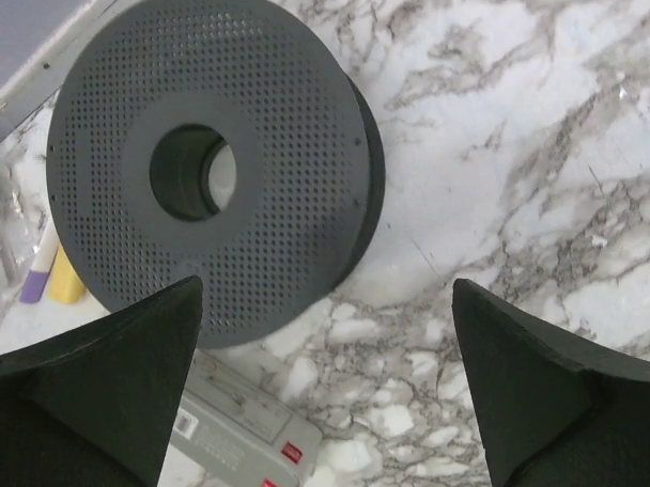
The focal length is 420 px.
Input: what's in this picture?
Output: a dark grey spool sits on a marble-patterned surface with a grey box-like object and a couple of pen-like items near it, seen between two dark gripper fingers.
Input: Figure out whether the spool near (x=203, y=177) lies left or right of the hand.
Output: Left
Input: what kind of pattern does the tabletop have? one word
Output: marble
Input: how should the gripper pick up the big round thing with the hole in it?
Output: grip it by the rim of the central hole or the edge of one flange, and lift it slowly so it doesn't roll.
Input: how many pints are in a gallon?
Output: 8 pints
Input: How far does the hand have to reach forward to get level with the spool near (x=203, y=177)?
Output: 140 millimetres
